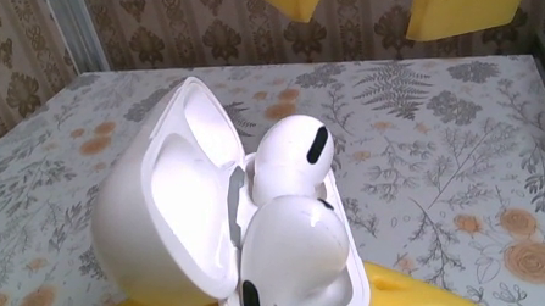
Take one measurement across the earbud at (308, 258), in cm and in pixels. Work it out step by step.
Real size ≈ 1.4 cm
Opposite edges: (240, 258), (346, 258)
Size in pixels = 346 − 240 = 106 px
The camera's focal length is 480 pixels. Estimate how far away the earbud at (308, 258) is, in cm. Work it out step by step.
Distance from the camera = focal length × real size ÷ size in pixels = 480 × 1.4 ÷ 106 = 6.3 cm
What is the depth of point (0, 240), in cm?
47.1
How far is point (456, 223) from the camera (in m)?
0.39
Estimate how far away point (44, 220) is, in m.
0.49
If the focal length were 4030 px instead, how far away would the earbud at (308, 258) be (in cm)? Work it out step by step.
Distance from the camera = focal length × real size ÷ size in pixels = 4030 × 1.4 ÷ 106 = 53.2 cm
